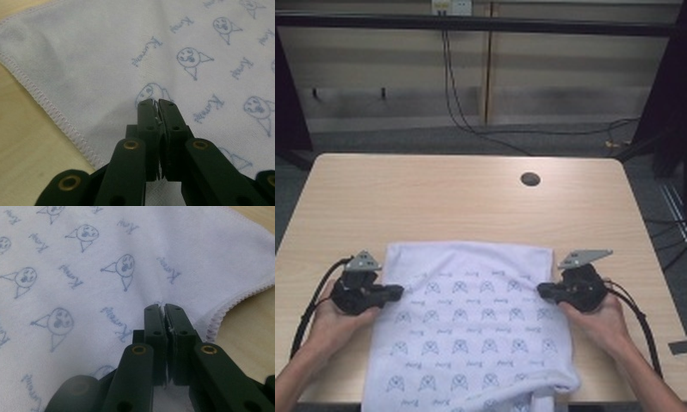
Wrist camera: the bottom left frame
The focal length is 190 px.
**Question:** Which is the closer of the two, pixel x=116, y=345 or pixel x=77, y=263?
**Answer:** pixel x=116, y=345

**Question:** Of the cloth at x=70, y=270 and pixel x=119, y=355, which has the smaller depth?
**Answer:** pixel x=119, y=355

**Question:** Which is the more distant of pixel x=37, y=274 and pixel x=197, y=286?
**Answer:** pixel x=37, y=274

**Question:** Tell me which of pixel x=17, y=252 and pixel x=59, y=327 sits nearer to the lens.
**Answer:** pixel x=59, y=327

